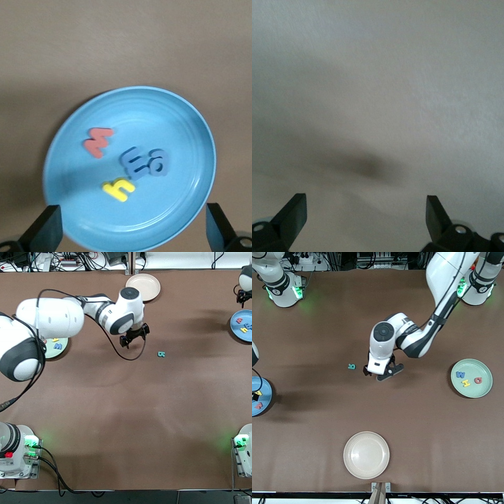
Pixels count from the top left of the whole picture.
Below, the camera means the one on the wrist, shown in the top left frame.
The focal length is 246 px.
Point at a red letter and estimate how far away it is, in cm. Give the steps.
Pixel: (97, 141)
Edges: (90, 154), (102, 128)
Size in the image = sqrt((102 - 90)^2 + (154 - 128)^2) = 29 px
Physical size: about 3.1 cm
Distance = focal length * physical size / size in the image = 246 * 3.1 / 29 = 26.3 cm
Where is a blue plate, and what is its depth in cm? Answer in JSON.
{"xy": [193, 213], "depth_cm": 30.7}
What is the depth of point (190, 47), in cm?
29.4
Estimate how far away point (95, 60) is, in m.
0.262
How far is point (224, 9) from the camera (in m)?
0.300
